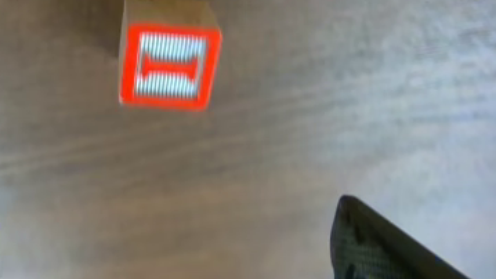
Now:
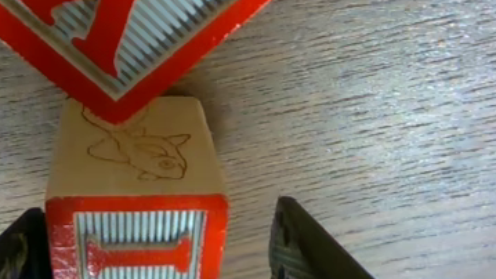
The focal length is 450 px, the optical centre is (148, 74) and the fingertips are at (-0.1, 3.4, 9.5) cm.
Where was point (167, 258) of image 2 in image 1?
[184, 73]
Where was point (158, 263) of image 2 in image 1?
[179, 75]
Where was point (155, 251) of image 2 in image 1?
[178, 67]
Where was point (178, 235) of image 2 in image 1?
[192, 57]
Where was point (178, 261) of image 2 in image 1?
[190, 75]
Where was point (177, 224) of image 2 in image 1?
[192, 49]
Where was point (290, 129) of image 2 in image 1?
[263, 19]
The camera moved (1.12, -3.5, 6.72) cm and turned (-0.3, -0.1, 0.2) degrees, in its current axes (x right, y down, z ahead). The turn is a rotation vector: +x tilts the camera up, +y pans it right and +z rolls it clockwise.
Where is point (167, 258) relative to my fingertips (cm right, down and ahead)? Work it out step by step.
Same point in image 1: (184, 73)
Lens distortion: small
Without the rotation = (184, 73) rotated by (0.3, 0.1, -0.2) degrees = (185, 71)
Parallax in y = 71 - 258 = -187 px
Pixels from centre = 71 - 74 = -3 px
Depth = (focal length · move down - pixels from centre · move ahead) / parallax = (450 · (-3.5) - (-3) · 6.72) / (-187) = (-1575 - (-20.16)) / (-187) = -1554.84 / (-187) = 8.3 cm
Right of the camera = (x - centre x) · depth / focal length = (167 - 148) · 8.3 / 450 = 0.4 cm
Down from the camera = (y - centre y) · depth / focal length = (258 - 74) · 8.3 / 450 = 3.4 cm
Offset = (right, down, depth) - fingertips = (0.4, 3.4, 8.3) - (-0.1, 3.4, 9.5) = (0.5, 0.0, -1.2) cm
Is that point where the fingertips would close? yes
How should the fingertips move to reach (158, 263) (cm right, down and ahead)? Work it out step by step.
Same point in image 1: (179, 75)
Lens distortion: small
Without the rotation = (179, 75) rotated by (0.3, 0.1, -0.2) degrees = (180, 73)
Parallax in y = 73 - 263 = -190 px
Pixels from centre = 73 - 74 = -1 px
Depth = (focal length · move down - pixels from centre · move ahead) / parallax = (450 · (-3.5) - (-1) · 6.72) / (-190) = (-1575 - (-6.72)) / (-190) = -1568.28 / (-190) = 8.3 cm
Right of the camera = (x - centre x) · depth / focal length = (158 - 148) · 8.3 / 450 = 0.2 cm
Down from the camera = (y - centre y) · depth / focal length = (263 - 74) · 8.3 / 450 = 3.5 cm
Offset = (right, down, depth) - fingertips = (0.2, 3.5, 8.3) - (-0.1, 3.4, 9.5) = (0.3, 0.1, -1.2) cm
Is that point where the fingertips would close? yes
